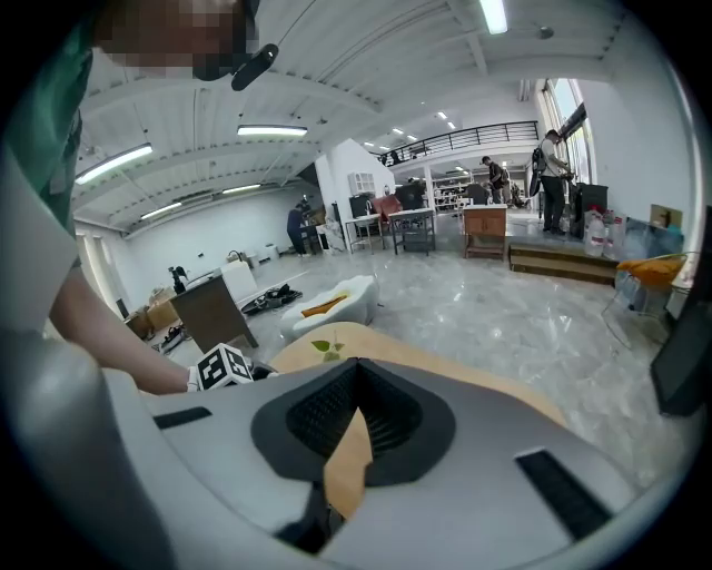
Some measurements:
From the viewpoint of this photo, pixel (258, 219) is 545 cm away.
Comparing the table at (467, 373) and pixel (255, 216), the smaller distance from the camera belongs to the table at (467, 373).
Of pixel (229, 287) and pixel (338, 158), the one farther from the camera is pixel (338, 158).
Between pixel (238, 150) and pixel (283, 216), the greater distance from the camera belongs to pixel (283, 216).
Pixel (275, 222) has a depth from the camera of 584 cm.
